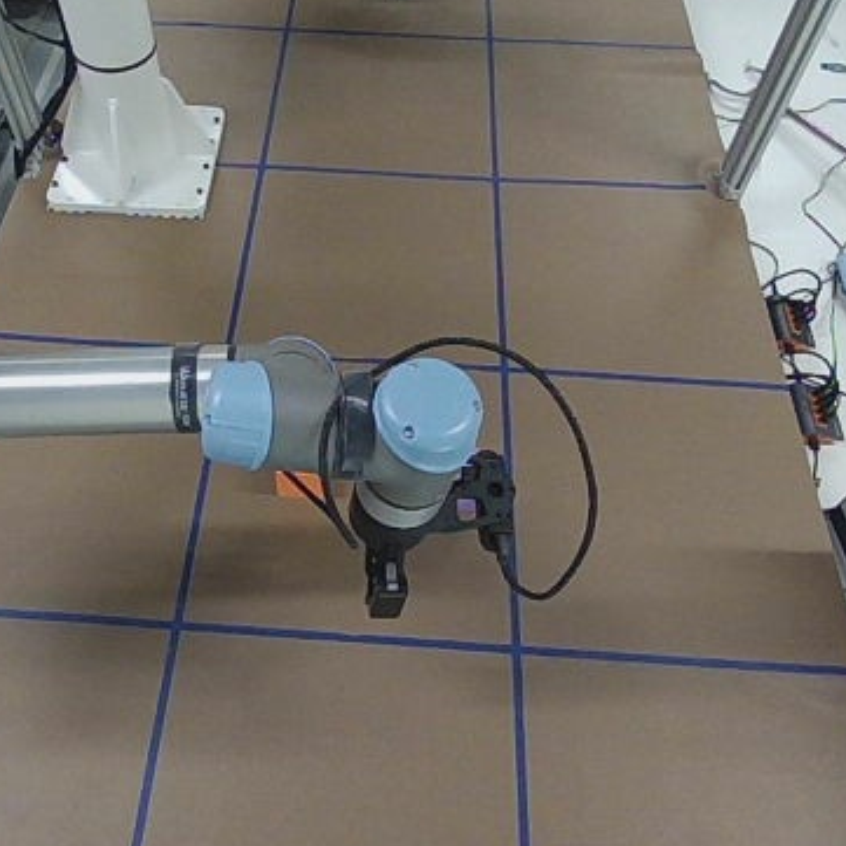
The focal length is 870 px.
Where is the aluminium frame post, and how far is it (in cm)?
(830, 1), 113.5 cm
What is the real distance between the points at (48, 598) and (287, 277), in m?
0.580
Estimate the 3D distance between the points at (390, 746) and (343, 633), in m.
0.134
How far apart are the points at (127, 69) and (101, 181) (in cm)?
22.0
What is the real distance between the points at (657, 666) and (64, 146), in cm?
119.7
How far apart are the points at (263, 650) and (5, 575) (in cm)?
33.3
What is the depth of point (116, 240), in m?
1.376
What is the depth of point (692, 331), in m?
1.273
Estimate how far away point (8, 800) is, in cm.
91.2
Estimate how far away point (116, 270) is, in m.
1.341
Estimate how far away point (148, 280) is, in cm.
132.6
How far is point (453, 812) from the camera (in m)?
0.906
